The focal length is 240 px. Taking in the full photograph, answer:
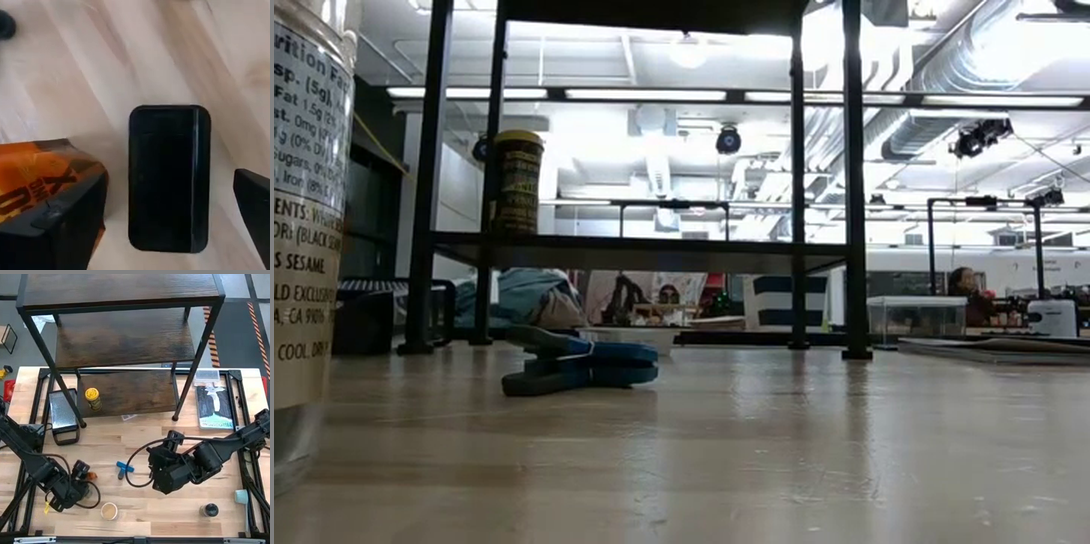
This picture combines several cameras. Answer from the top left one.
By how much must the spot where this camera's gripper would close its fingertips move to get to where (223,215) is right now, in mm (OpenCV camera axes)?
(46, 37, 60)

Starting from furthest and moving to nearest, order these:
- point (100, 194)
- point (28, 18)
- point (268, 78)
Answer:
1. point (28, 18)
2. point (268, 78)
3. point (100, 194)

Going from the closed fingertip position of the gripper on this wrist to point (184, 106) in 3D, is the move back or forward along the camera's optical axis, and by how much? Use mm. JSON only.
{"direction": "back", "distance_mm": 18}

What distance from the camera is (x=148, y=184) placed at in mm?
92

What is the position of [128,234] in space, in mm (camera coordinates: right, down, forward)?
(-2, 39, 96)

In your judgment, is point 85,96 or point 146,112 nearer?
point 146,112

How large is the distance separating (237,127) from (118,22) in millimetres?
111

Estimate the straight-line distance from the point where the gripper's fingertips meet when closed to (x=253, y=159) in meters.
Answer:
0.086

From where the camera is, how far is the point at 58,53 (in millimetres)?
180

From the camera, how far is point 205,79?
0.544 ft

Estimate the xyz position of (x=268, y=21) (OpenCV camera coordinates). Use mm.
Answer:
(90, -77, 158)

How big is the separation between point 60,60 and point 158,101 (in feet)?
0.255

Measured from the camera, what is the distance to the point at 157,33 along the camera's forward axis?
0.555 ft

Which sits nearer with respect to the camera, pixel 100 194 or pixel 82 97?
pixel 100 194

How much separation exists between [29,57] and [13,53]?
0.044 ft

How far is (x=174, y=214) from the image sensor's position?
90 mm

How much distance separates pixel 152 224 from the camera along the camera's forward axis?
9.2 cm

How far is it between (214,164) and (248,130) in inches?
1.31

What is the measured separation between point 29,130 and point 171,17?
13.1 centimetres

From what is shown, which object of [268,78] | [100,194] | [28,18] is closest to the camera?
[100,194]

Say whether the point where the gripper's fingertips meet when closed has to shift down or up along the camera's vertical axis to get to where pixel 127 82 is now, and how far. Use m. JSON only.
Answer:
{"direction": "up", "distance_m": 0.058}

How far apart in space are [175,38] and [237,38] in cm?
4.2

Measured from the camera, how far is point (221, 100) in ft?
0.541

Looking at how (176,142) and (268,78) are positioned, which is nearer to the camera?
(176,142)

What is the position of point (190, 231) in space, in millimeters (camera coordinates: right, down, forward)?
(21, 37, 90)

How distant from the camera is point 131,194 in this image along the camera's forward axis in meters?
0.094

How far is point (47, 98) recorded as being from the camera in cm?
18.3
